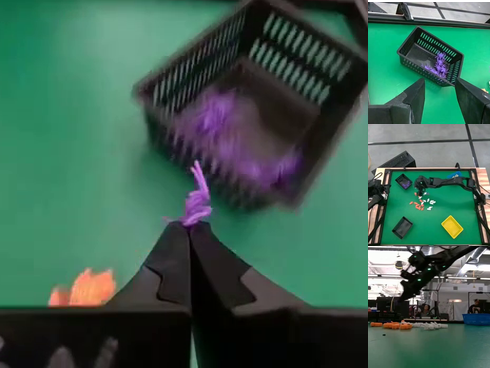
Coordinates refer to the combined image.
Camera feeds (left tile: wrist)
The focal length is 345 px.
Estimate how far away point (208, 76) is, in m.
0.261
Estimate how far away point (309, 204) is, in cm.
24.4
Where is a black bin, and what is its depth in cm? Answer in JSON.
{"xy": [262, 90], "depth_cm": 29.0}
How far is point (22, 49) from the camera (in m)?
0.276
